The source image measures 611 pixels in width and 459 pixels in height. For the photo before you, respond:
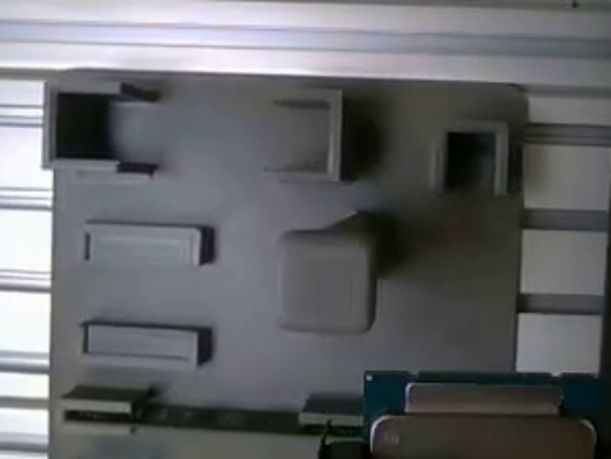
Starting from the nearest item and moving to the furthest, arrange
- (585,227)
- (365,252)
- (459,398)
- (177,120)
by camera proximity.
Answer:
(459,398) < (365,252) < (585,227) < (177,120)

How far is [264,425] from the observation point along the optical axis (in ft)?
1.23

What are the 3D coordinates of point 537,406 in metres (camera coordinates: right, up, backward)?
(0.045, -0.034, -0.154)

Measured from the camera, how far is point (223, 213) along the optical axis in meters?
0.39

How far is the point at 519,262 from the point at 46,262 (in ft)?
0.74

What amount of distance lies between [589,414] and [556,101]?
23.5 cm

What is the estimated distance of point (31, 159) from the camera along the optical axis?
0.41 metres

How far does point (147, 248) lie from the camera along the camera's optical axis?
38.3 centimetres

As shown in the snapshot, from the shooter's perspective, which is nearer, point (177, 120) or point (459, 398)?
point (459, 398)

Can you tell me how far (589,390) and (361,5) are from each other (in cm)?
25.8

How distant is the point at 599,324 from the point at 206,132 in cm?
20.2

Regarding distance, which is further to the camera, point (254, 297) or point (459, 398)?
point (254, 297)

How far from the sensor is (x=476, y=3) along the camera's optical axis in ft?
1.19

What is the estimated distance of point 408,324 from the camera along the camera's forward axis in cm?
37.4

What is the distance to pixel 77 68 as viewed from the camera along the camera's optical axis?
397 mm

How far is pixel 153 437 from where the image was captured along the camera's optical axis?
1.302 feet

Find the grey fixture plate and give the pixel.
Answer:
(272,235)

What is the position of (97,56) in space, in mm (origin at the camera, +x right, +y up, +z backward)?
(-96, 81, -397)
